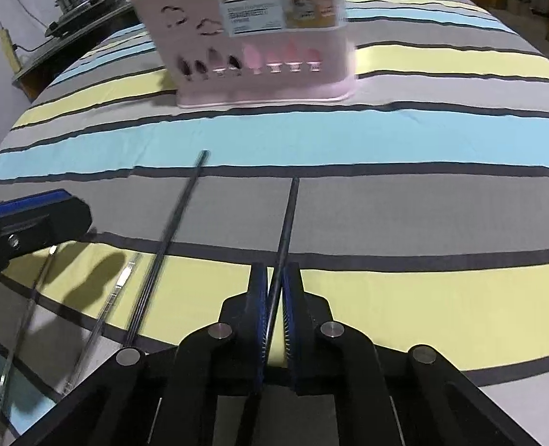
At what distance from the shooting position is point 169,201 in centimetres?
16.5

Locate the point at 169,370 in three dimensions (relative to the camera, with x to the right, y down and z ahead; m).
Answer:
(-0.028, 0.040, 0.069)

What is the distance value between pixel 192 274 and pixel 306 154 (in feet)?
0.292

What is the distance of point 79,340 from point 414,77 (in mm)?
276

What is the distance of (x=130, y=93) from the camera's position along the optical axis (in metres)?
0.254

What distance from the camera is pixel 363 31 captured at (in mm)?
232

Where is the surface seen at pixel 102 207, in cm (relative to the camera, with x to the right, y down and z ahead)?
(-11.5, -0.9, 17.5)

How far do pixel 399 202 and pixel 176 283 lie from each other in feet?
0.376

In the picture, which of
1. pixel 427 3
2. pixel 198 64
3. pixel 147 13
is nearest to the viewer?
pixel 147 13

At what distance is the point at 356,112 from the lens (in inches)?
6.74

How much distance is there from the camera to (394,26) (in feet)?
0.758

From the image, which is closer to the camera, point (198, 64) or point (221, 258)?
point (221, 258)

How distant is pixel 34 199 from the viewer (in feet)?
0.369

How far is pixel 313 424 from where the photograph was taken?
94mm

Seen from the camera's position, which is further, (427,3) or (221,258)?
(427,3)

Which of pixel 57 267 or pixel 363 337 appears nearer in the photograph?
pixel 363 337

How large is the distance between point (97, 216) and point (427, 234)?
0.193 metres

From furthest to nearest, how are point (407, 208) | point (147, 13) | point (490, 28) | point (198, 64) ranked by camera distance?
point (490, 28) > point (198, 64) > point (147, 13) > point (407, 208)

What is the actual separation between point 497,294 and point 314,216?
0.311 ft

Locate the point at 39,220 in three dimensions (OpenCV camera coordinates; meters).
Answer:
(-0.095, 0.001, 0.092)

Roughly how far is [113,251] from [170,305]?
0.177 ft

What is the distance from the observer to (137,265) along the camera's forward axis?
0.147 metres

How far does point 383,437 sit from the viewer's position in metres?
0.045
